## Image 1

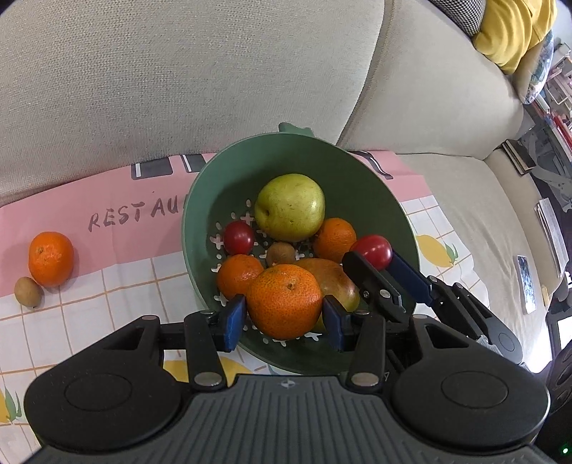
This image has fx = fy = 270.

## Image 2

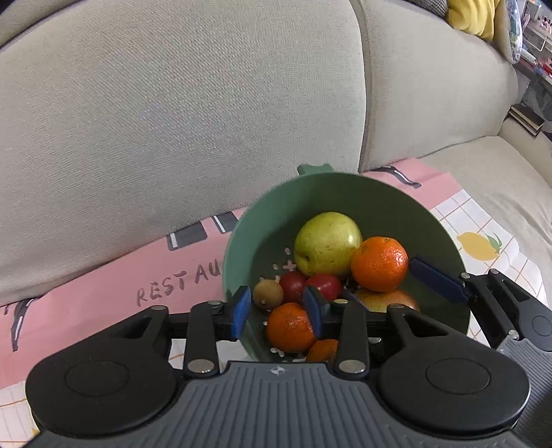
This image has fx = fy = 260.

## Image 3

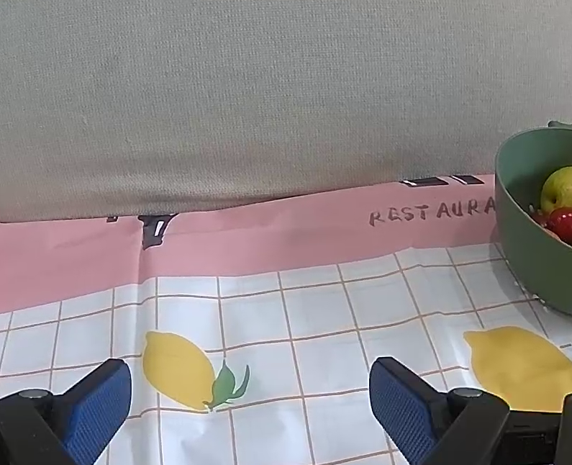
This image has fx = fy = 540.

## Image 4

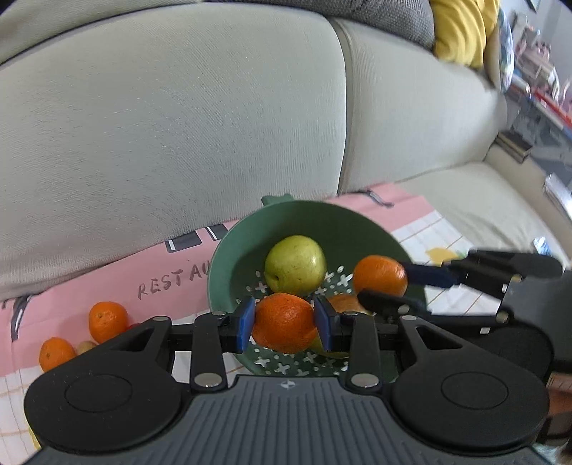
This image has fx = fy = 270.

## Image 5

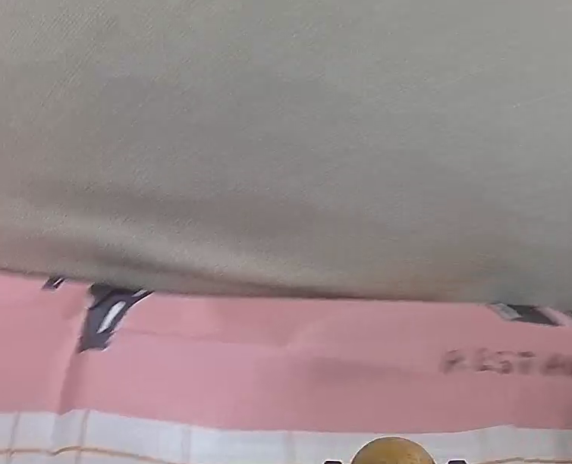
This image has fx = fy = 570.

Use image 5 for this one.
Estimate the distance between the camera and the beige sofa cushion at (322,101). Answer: The camera is 33.0 cm from the beige sofa cushion at (322,101).
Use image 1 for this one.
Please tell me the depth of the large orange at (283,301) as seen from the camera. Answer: 13.2 cm from the camera.
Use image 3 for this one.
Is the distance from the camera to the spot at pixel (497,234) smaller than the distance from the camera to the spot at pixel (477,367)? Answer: No.
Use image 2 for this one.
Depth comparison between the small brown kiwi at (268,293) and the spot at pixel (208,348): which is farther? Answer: The small brown kiwi at (268,293) is more distant.
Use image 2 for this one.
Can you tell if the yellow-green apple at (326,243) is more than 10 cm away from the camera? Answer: Yes.
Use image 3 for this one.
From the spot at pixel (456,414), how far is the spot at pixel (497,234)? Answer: Looks like 39.6 cm.
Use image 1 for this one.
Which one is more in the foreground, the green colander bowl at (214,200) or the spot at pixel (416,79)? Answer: The green colander bowl at (214,200) is closest.
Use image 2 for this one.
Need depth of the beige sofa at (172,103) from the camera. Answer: Depth: 21.0 cm.
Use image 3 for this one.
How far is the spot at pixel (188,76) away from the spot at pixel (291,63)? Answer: Somewhere around 9.6 cm.
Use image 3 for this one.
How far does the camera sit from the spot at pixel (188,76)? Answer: I'd say 48.1 cm.
